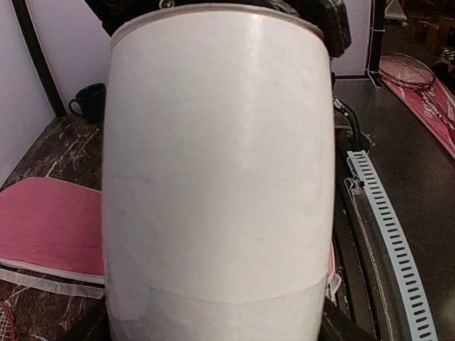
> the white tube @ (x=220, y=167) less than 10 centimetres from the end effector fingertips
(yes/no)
yes
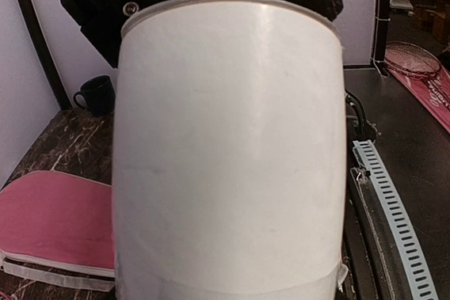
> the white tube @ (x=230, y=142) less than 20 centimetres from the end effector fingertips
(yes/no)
yes
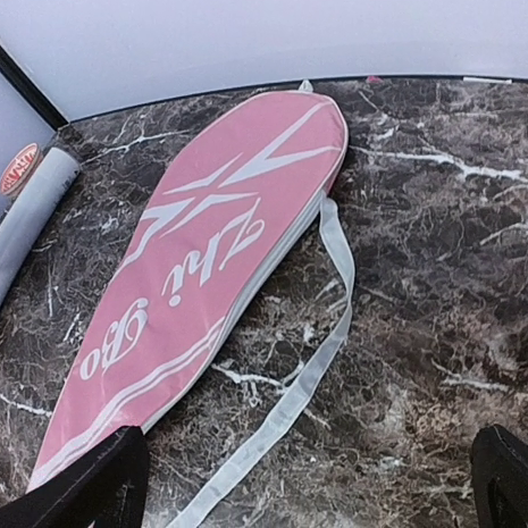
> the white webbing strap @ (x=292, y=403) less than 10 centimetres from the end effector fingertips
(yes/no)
no
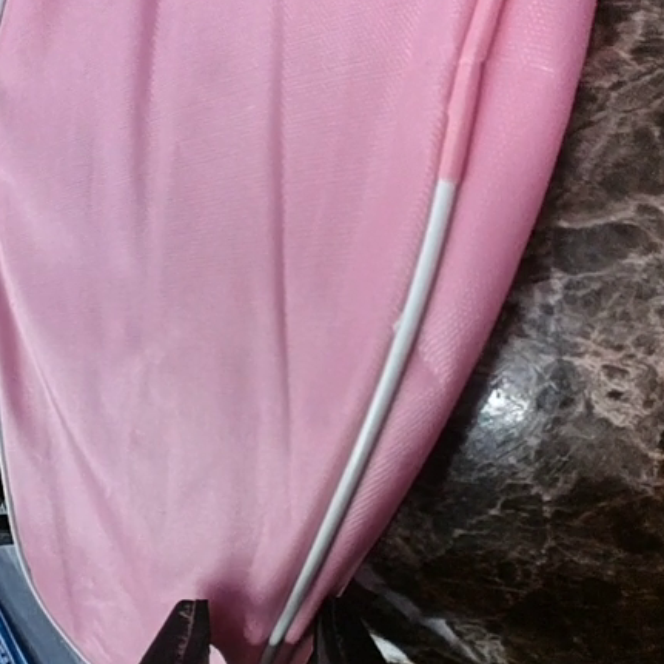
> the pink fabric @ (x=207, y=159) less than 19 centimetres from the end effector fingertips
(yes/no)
yes
